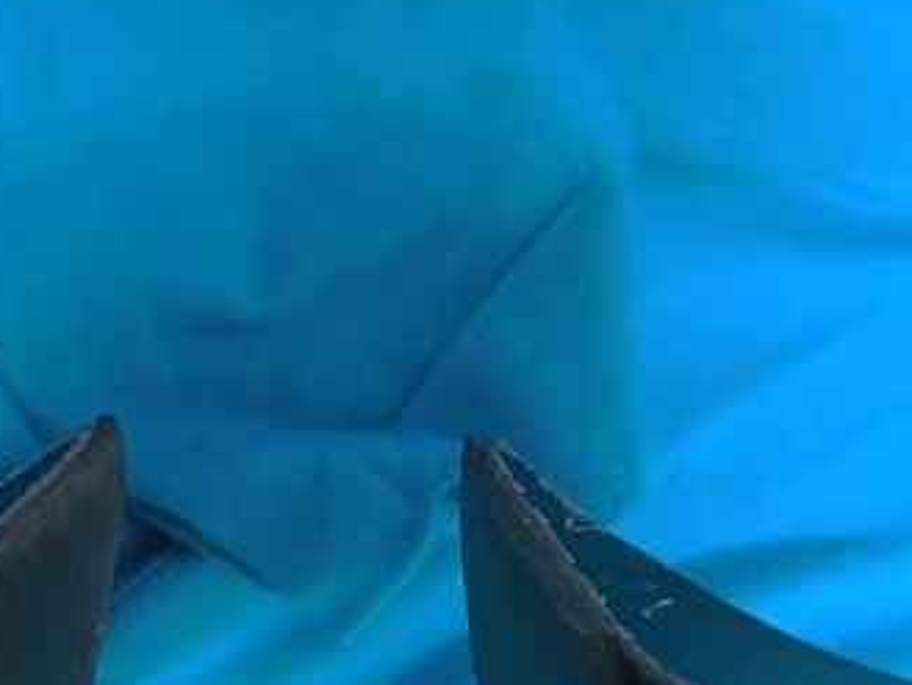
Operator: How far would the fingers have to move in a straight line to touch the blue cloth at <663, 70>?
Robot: 9.4 cm
